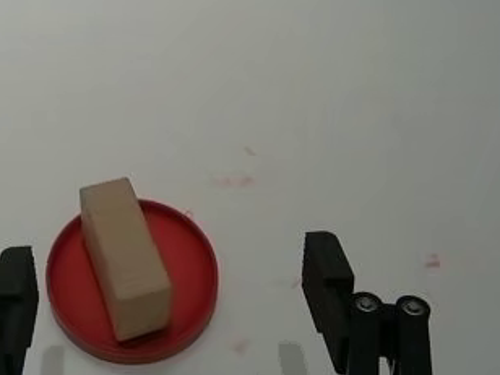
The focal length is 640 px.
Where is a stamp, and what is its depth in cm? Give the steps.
Pixel: (124, 258)
Endpoints: (102, 183), (150, 333)
Apparent size = sqrt((150 - 102)^2 + (333 - 183)^2) = 157 px
Physical size ≈ 5.3 cm
Depth = focal length * physical size / apparent size = 640 * 5.3 / 157 = 21.6 cm
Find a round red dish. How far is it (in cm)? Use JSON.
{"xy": [187, 276], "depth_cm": 23.8}
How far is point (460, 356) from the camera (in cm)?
23.1
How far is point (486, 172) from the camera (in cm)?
29.8
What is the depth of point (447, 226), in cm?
27.4
